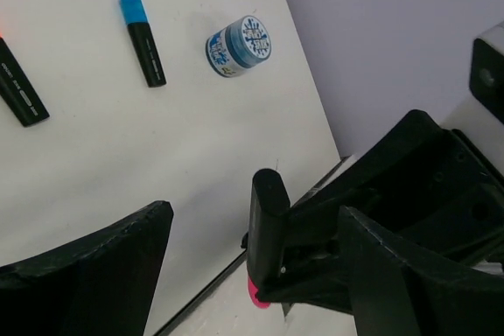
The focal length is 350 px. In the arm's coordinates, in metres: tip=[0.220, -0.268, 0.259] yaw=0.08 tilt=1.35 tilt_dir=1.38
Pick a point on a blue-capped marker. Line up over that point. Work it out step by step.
Blue-capped marker: at (130, 3)
Going straight down, the gripper lands at: (251, 211)
Error right in the picture: about 0.023 m, after correcting for the viewing angle (in raw pixels, the point is left of the landing spot)
Error up in the picture: about 0.275 m
Picture right, in the arm's axes = (cos(yaw), sin(yaw)) = (cos(0.08), sin(0.08)) = (0.997, 0.080)
Picture up, in the arm's axes = (-sin(yaw), cos(yaw)) = (-0.080, 0.997)
Move = error right * picture right + error up * picture up = 0.023 * (0.997, 0.080) + 0.275 * (-0.080, 0.997) = (0.001, 0.276) m
Target = tip + move = (0.220, -0.268) + (0.001, 0.276) = (0.221, 0.008) m
Length of the move = sqrt(0.001^2 + 0.276^2) = 0.276 m
Lined up before moving (within 0.02 m)? 0.276 >= 0.02, so no
